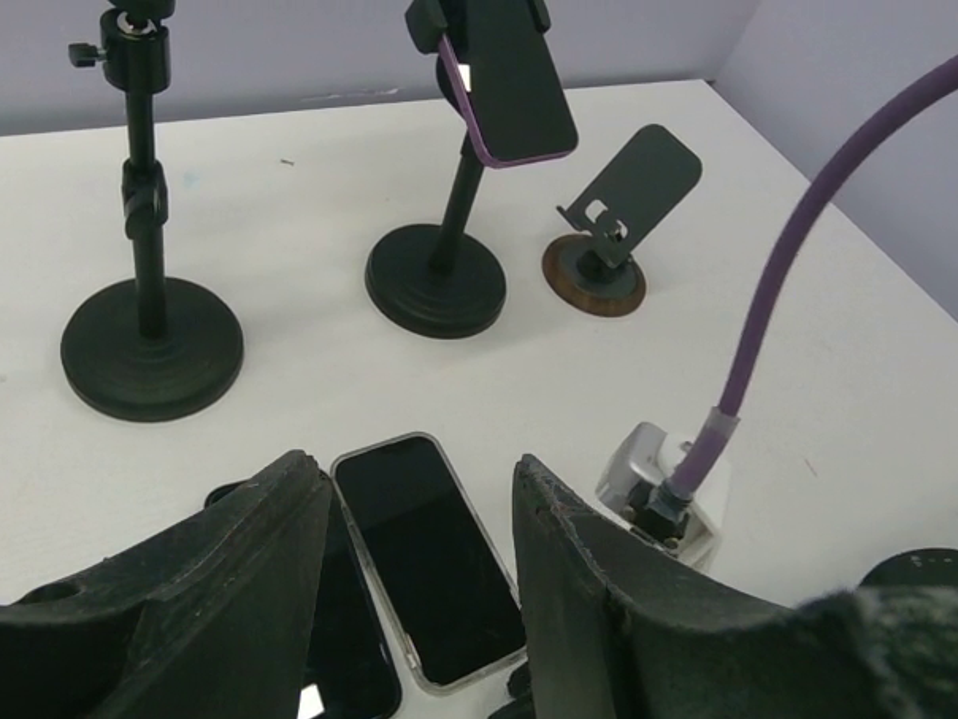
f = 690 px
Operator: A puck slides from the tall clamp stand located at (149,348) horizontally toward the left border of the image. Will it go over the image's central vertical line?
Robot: no
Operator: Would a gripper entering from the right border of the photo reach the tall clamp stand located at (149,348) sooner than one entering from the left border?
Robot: no
